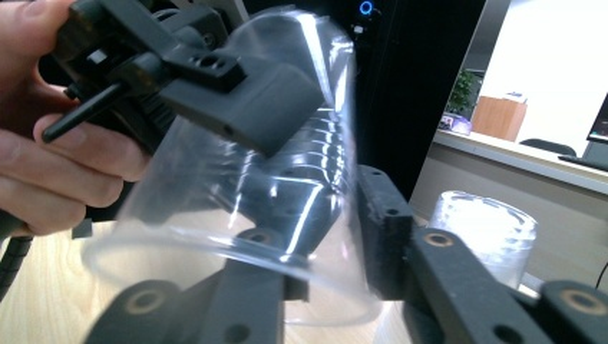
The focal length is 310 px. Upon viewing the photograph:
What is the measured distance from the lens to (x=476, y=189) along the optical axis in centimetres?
148.3

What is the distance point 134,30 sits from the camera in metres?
0.08

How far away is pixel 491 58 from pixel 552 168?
5.850ft

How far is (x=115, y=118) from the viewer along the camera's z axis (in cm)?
14.0

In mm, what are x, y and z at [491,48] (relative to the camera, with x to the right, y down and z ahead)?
(1575, -1038, 2596)

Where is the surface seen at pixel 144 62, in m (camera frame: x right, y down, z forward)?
(-0.041, -0.028, 0.081)

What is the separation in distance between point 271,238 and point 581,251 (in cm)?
156.1

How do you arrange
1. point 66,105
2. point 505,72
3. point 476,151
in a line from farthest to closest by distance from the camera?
point 505,72, point 476,151, point 66,105

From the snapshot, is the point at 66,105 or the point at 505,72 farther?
the point at 505,72

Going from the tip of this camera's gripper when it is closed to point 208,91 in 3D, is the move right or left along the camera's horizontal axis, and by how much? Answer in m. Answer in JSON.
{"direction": "left", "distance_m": 0.030}

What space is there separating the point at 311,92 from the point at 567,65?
294.5 centimetres

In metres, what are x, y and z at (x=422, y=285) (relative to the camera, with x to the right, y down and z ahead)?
(0.025, 0.024, 0.064)

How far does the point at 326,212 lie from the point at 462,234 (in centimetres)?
10.3

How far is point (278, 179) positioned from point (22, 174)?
10.5 centimetres

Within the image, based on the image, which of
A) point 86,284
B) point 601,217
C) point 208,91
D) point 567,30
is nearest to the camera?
point 208,91

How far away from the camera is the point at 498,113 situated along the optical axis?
2502 millimetres

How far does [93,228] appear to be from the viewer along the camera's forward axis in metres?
0.41

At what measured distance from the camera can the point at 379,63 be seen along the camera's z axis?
121.7 centimetres

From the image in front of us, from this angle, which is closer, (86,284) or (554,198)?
(86,284)

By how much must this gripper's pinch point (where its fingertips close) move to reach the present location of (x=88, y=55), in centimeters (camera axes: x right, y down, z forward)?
(-9.0, -5.0, 0.4)

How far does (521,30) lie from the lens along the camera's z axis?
7.953ft

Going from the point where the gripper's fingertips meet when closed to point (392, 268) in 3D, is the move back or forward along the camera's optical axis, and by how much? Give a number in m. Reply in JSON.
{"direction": "back", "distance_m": 0.036}

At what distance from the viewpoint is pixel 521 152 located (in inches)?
52.13

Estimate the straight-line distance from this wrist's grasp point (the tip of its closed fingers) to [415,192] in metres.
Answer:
1.74

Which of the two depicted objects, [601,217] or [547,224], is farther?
[547,224]

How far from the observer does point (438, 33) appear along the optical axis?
120.0cm

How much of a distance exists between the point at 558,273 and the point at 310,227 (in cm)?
159.3
